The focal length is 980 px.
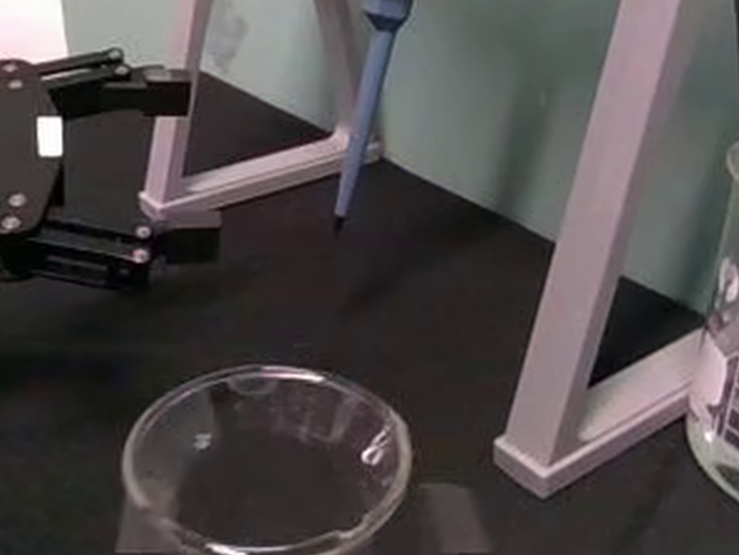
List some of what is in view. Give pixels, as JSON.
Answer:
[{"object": "flask", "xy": [266, 543]}]

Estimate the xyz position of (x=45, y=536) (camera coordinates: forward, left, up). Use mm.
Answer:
(335, 113, -90)

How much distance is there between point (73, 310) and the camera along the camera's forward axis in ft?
1.528

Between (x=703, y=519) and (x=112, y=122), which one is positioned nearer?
(x=703, y=519)

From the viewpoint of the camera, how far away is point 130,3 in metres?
0.876

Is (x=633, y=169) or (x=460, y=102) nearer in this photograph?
(x=633, y=169)

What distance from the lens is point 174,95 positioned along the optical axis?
1.218ft

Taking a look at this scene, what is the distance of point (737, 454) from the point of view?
361 millimetres

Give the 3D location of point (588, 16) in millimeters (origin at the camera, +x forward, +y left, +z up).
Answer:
(485, -106, 128)

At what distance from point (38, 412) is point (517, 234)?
0.279 meters

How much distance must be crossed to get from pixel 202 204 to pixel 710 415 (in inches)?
12.02

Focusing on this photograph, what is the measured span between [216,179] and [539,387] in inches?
10.98

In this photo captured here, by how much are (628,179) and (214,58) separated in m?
0.528

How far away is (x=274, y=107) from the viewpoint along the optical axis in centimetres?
73.0

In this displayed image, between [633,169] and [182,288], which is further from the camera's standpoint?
[182,288]

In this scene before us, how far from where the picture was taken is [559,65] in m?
0.508

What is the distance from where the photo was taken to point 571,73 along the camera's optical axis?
1.650 ft

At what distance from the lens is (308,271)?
0.509 m
